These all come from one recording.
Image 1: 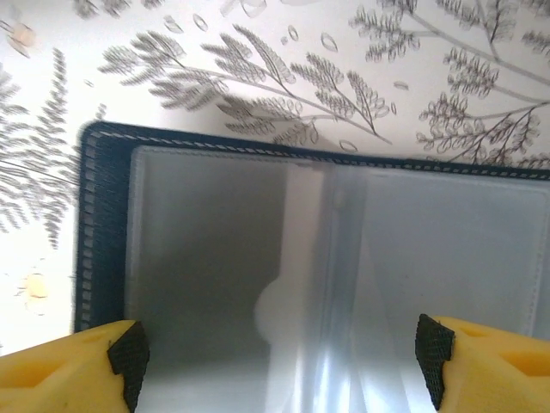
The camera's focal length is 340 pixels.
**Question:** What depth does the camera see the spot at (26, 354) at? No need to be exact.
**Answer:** 0.07 meters

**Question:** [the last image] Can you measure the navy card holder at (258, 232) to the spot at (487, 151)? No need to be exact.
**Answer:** 0.08 meters

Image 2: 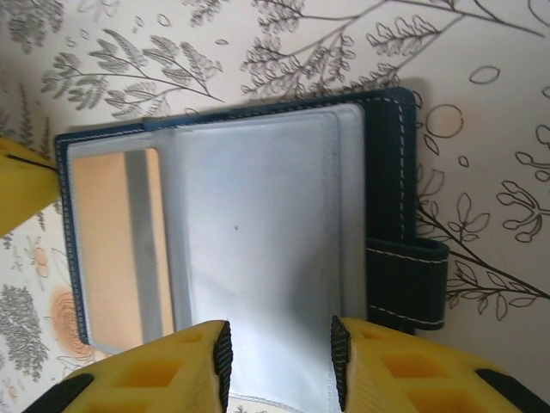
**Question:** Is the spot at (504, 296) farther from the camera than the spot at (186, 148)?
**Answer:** no

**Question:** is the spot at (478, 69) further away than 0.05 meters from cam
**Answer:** yes

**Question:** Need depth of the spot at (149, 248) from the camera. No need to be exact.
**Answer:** 0.13 meters

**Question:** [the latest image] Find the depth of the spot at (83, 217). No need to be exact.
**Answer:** 0.15 meters

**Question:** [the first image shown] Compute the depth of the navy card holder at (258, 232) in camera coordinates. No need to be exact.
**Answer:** 0.12 meters

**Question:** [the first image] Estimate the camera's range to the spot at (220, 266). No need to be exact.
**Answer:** 0.12 meters

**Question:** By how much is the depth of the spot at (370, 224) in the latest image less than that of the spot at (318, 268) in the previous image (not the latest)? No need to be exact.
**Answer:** 0.03 meters

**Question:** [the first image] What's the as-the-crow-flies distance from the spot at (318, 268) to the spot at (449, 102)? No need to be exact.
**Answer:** 0.07 meters

